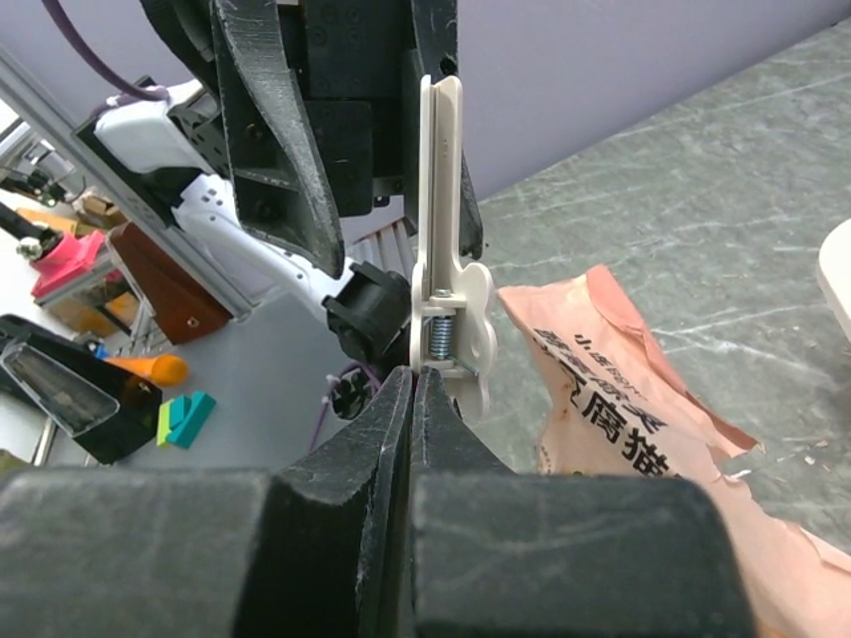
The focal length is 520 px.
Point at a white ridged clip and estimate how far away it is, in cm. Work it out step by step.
Location: (454, 293)
Opposite edges: (451, 394), (461, 121)
Size in the image = sqrt((461 - 451)^2 + (394 - 121)^2) = 273 px
True size: about 8.1 cm
Distance from the camera = focal length * true size / size in the image = 520 * 8.1 / 273 = 15.4 cm
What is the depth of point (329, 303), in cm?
51.2
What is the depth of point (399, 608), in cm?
7.6
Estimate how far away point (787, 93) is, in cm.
66.8
